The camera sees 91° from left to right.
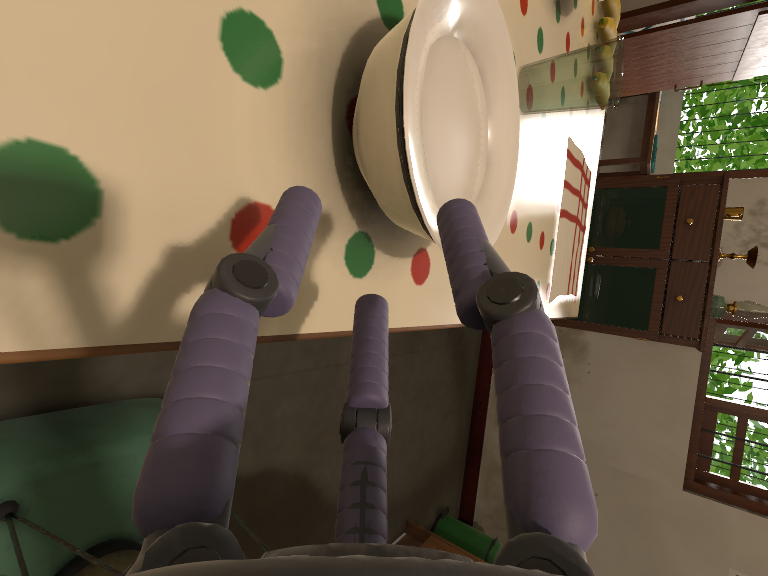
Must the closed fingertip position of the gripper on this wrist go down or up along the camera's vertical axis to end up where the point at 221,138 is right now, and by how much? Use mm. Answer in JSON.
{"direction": "up", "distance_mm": 55}

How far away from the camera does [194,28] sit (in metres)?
0.145

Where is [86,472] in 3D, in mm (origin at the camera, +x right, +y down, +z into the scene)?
(-486, 301, 618)

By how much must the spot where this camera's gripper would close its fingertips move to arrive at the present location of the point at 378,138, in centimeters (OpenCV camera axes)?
(0.0, -6.3, 5.1)

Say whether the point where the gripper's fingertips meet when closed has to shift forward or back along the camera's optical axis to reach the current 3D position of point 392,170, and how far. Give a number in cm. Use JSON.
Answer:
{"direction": "forward", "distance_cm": 5.2}

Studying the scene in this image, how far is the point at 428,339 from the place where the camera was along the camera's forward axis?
196.2 cm

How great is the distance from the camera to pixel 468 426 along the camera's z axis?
2.577 metres

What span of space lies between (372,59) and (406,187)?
0.068m

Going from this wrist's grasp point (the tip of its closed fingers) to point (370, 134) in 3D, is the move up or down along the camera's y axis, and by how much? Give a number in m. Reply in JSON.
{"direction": "up", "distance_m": 0.067}

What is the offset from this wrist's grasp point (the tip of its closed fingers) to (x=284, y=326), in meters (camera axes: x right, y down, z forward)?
(-0.049, 0.028, 0.068)

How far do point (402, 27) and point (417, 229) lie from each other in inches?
3.69

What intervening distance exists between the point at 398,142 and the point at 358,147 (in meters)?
0.039

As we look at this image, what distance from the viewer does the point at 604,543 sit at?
212.5cm

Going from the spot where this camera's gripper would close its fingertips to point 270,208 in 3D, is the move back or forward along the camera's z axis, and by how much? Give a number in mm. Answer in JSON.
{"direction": "forward", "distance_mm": 53}

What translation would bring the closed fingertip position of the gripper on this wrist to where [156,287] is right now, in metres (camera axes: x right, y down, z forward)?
(-0.084, 0.008, 0.015)

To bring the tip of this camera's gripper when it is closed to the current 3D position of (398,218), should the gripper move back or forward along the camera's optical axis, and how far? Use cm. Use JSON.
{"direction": "forward", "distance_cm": 8.2}

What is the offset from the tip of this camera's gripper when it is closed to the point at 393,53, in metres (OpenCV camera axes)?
(0.007, -0.097, 0.040)

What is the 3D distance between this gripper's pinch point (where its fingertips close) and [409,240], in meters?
0.161

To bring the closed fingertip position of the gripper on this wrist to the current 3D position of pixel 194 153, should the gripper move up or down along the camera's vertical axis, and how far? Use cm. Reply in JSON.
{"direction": "up", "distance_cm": 4.6}

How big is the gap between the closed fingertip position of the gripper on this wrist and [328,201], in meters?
0.097
